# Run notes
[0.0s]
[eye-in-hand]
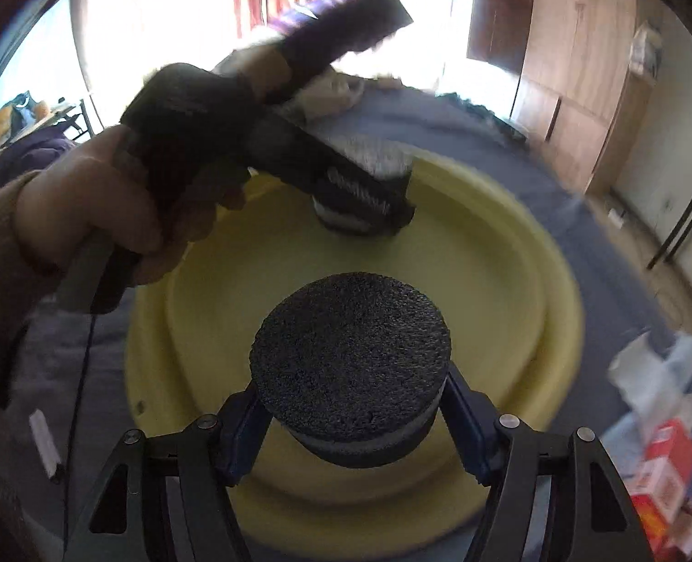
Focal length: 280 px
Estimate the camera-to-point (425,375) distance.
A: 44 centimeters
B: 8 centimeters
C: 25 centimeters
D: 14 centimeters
B: 8 centimeters
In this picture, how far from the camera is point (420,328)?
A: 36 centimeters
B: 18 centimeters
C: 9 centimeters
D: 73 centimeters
C: 9 centimeters
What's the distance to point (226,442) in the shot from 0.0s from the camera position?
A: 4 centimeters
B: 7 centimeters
B: 7 centimeters
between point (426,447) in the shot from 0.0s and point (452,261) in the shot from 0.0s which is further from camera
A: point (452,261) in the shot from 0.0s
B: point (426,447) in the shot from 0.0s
A: point (452,261) in the shot from 0.0s
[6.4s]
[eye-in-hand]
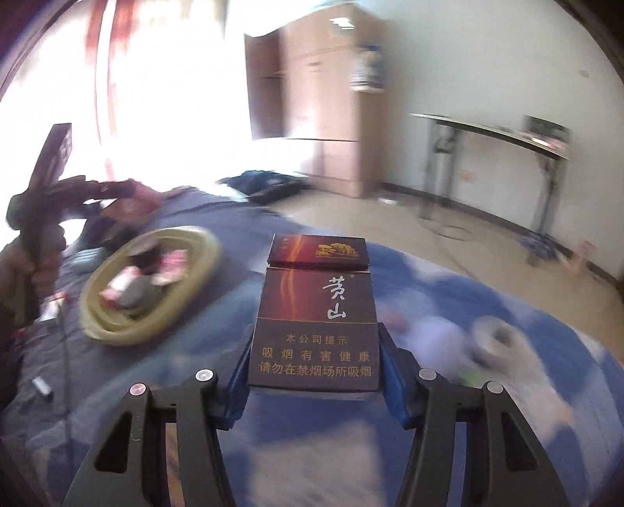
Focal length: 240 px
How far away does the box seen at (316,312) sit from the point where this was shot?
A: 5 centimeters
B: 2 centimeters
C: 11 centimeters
C: 11 centimeters
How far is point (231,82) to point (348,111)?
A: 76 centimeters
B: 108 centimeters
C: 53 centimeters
B: 108 centimeters
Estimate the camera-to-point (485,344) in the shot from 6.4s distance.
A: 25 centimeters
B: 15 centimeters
B: 15 centimeters
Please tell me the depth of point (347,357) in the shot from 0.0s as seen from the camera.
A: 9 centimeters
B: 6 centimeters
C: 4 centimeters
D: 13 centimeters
A: 9 centimeters
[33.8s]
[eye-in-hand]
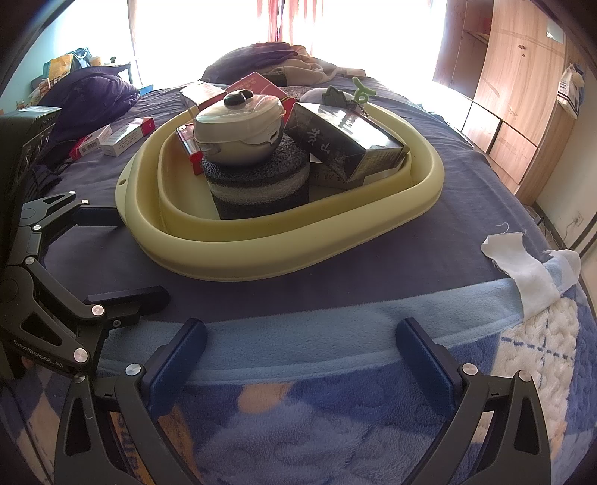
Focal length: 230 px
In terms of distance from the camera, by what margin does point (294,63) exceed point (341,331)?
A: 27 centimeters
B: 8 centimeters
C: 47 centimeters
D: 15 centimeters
A: 27 centimeters
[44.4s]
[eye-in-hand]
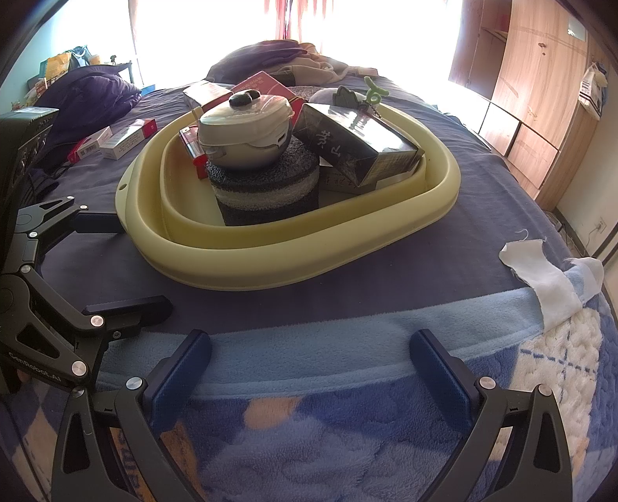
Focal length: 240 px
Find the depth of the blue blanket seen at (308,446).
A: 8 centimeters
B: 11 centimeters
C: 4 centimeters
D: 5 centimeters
A: 8 centimeters
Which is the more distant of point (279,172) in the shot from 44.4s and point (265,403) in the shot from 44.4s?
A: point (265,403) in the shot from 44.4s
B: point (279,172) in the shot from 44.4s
B: point (279,172) in the shot from 44.4s
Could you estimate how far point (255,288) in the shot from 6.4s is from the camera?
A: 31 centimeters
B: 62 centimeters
A: 31 centimeters
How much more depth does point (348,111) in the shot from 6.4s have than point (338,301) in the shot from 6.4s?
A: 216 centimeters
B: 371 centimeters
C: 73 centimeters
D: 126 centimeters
D: 126 centimeters
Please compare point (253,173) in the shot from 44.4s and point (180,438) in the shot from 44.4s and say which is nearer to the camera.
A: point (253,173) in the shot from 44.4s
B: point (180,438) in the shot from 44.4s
B: point (180,438) in the shot from 44.4s
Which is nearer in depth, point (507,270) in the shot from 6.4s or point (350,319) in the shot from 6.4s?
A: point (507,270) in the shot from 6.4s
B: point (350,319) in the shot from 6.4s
B: point (350,319) in the shot from 6.4s
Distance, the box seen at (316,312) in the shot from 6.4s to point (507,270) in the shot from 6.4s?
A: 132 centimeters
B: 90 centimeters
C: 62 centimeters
A: 132 centimeters
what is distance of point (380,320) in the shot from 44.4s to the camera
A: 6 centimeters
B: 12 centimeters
B: 12 centimeters
